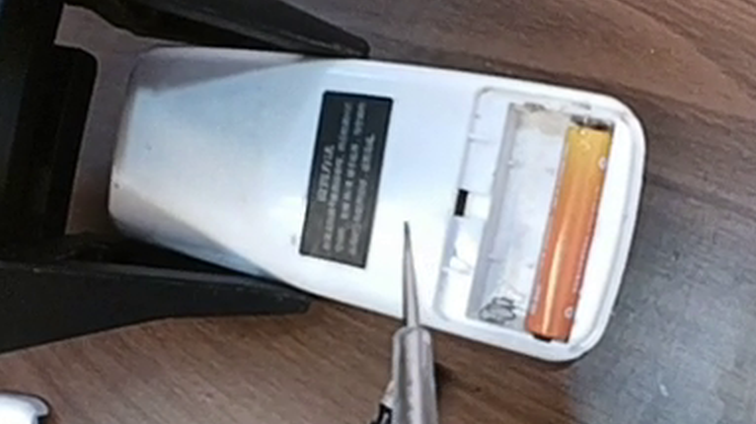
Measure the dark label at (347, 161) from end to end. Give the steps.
Physical size ~ 3.6 cm
Edge pixels: (332, 258), (358, 95)
Size in the image = sqrt((358 - 332)**2 + (258 - 95)**2) = 165 px
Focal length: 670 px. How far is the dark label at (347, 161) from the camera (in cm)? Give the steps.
Distance = focal length * physical size / size in the image = 670 * 3.6 / 165 = 14.6 cm
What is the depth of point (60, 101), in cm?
15.3
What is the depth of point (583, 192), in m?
0.128
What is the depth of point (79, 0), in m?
0.134
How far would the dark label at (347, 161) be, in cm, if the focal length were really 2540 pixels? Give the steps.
Distance = focal length * physical size / size in the image = 2540 * 3.6 / 165 = 55.4 cm
